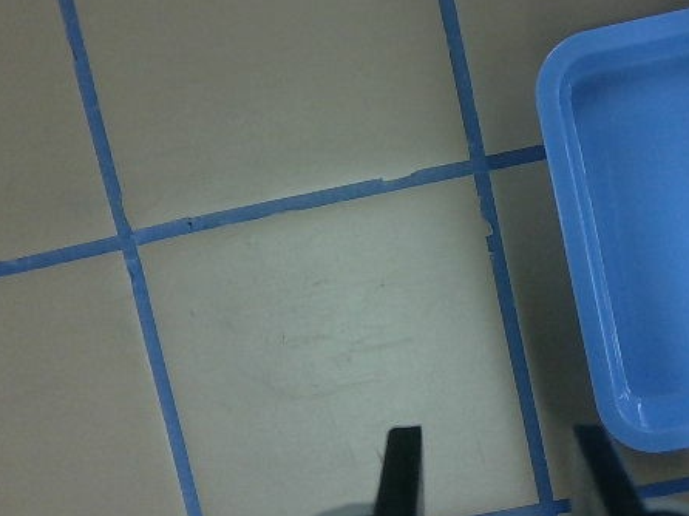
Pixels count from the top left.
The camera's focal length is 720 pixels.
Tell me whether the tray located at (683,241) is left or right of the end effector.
Right

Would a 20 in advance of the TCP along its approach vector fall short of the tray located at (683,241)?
Nope

